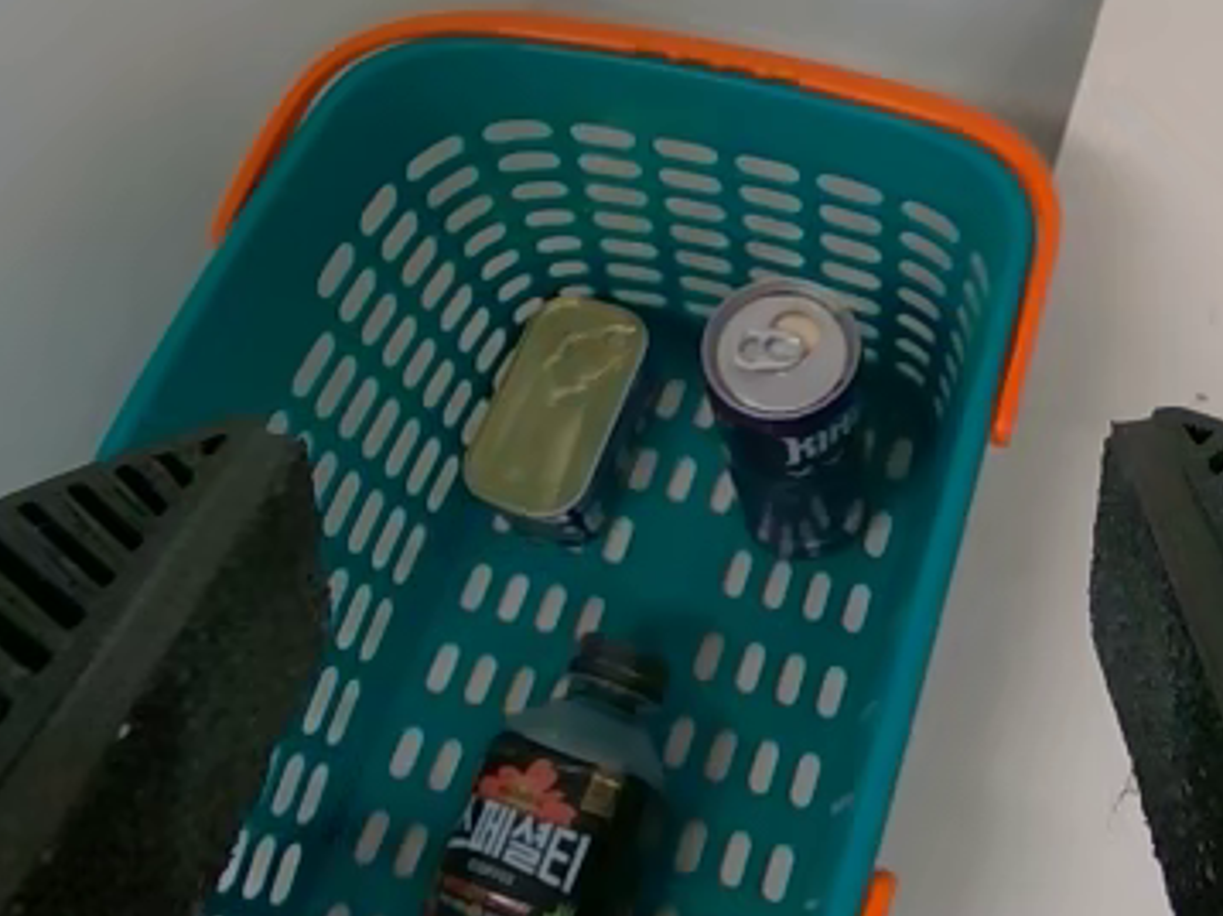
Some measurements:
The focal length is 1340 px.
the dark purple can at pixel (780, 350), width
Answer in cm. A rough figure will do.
5 centimetres
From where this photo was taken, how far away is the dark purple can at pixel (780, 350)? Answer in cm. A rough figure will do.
46 centimetres
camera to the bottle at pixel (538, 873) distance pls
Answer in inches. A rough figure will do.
18 inches
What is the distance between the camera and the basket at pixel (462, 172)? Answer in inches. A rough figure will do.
21 inches
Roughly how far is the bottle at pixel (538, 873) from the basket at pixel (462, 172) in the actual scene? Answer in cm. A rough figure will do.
27 centimetres
